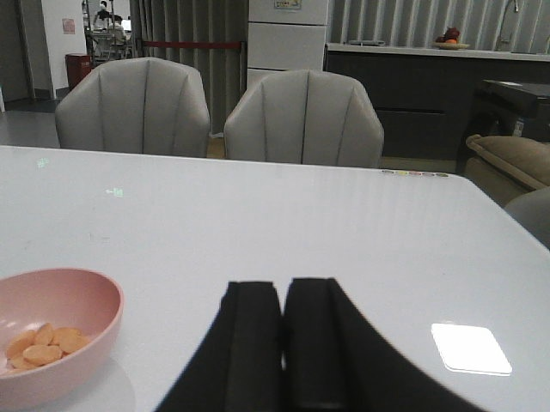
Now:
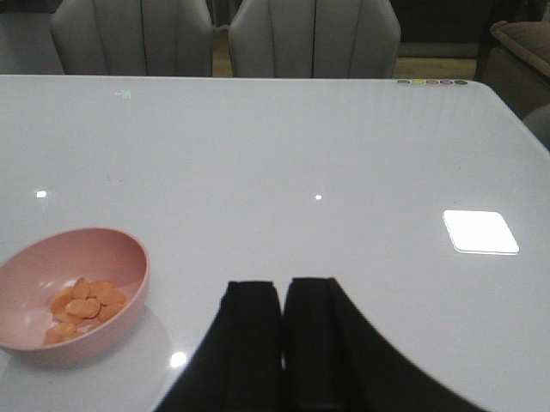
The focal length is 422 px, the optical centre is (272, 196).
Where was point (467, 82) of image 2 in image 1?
[447, 175]
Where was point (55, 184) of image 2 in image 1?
[34, 237]
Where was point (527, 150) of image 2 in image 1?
[511, 233]
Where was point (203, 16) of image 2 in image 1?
[201, 112]
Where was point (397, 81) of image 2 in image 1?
[382, 170]
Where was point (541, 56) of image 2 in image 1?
[515, 164]
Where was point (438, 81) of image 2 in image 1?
[421, 173]
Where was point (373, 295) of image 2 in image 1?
hidden
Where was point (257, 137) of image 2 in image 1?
[246, 208]
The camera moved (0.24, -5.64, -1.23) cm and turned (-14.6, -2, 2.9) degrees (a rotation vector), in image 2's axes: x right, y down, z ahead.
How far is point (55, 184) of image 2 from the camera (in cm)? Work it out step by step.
Match in image 1: (34, 237)
Lens distortion: small
Corrected for the turn = (34, 237) rotated by (14.6, 2, -2.9) degrees = (52, 141)
Parallax in y = 141 - 184 = -43 px
Pixels from centre = 141 - 196 = -55 px
Depth = (focal length · move down - pixels from centre · move ahead) / parallax = (422 · (-5.64) - (-55) · (-1.23)) / (-43) = (-2380.08 - 67.65) / (-43) = -2447.73 / (-43) = 56.9 cm
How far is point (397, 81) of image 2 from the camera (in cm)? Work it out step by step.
Match in image 1: (382, 170)
Lens distortion: small
Corrected for the turn = (382, 170) rotated by (14.6, 2, -2.9) degrees = (400, 51)
Parallax in y = 51 - 81 = -30 px
Pixels from centre = 51 - 196 = -145 px
Depth = (focal length · move down - pixels from centre · move ahead) / parallax = (422 · (-5.64) - (-145) · (-1.23)) / (-30) = (-2380.08 - 178.35) / (-30) = -2558.43 / (-30) = 85.3 cm
